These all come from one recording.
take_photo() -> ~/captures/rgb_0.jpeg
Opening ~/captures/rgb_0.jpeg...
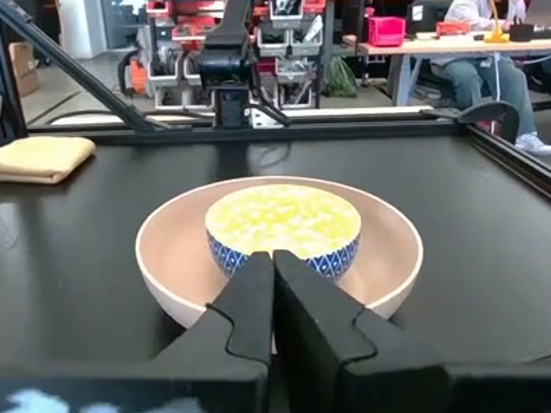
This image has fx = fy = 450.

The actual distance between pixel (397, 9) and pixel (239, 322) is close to 370cm.
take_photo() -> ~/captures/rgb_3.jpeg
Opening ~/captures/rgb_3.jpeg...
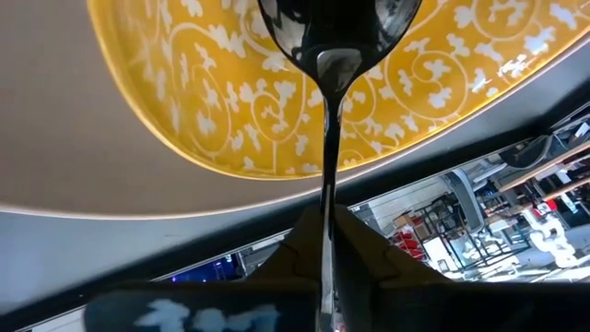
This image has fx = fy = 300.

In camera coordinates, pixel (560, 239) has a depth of 245cm.
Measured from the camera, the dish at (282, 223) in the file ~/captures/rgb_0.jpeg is 34cm away.
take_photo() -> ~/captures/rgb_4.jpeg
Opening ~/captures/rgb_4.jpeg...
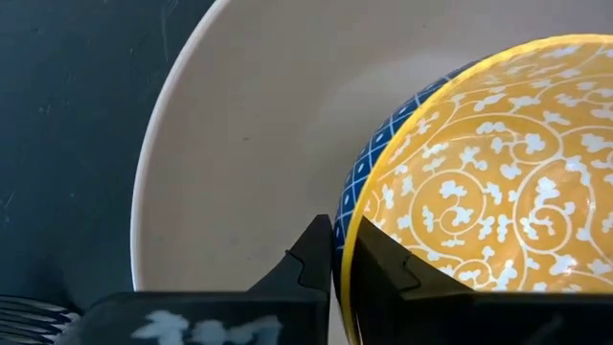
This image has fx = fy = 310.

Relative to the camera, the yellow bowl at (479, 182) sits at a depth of 12cm.
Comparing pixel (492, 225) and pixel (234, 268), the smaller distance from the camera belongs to pixel (492, 225).
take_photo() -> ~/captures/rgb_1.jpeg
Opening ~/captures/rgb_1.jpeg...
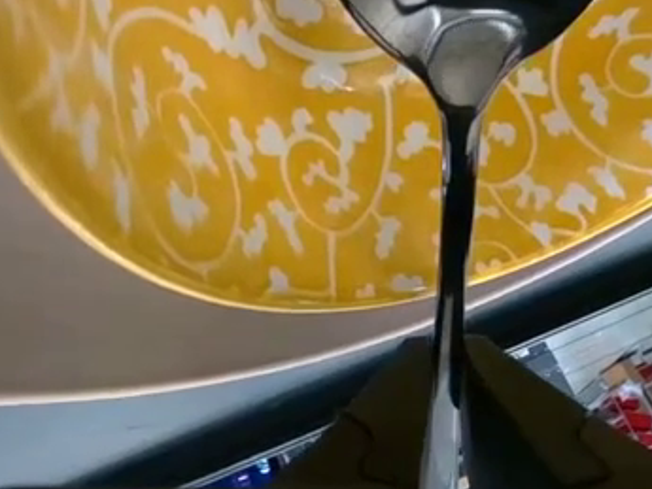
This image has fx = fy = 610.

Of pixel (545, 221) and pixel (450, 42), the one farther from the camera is pixel (545, 221).
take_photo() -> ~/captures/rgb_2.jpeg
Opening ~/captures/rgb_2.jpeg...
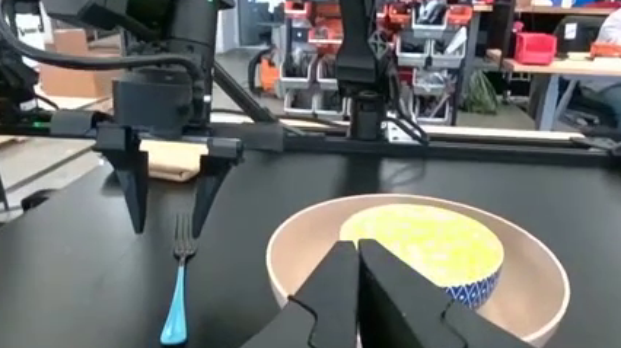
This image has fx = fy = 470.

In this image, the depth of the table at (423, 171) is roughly 66cm.
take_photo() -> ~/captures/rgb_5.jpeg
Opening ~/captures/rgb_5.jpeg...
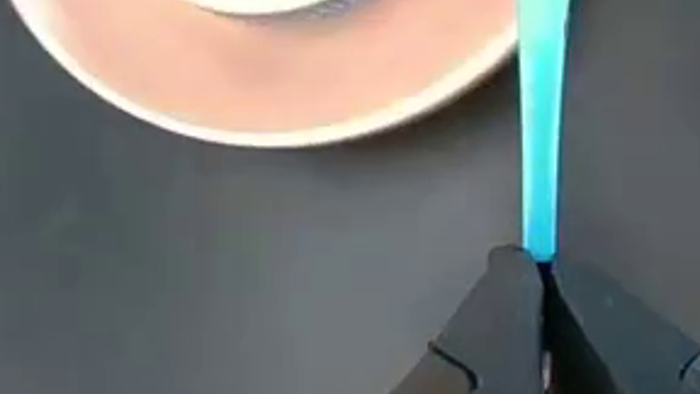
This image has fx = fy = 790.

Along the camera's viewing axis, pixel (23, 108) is 34cm out.
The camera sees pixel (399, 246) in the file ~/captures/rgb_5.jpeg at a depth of 29cm.
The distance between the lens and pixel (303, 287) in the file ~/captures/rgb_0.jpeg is 8cm.
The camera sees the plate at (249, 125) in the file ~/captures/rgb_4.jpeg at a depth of 14cm.
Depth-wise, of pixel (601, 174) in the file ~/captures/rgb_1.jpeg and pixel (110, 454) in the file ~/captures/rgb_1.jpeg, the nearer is pixel (601, 174) in the file ~/captures/rgb_1.jpeg.
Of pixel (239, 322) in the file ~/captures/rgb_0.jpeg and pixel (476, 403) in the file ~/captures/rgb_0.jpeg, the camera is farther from pixel (239, 322) in the file ~/captures/rgb_0.jpeg.
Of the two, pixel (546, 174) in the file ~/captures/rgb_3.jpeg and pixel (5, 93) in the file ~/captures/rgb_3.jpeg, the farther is pixel (546, 174) in the file ~/captures/rgb_3.jpeg.
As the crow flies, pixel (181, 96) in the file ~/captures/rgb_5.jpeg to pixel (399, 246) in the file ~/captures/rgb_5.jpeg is 9cm.
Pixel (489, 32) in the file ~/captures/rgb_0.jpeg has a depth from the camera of 217cm.
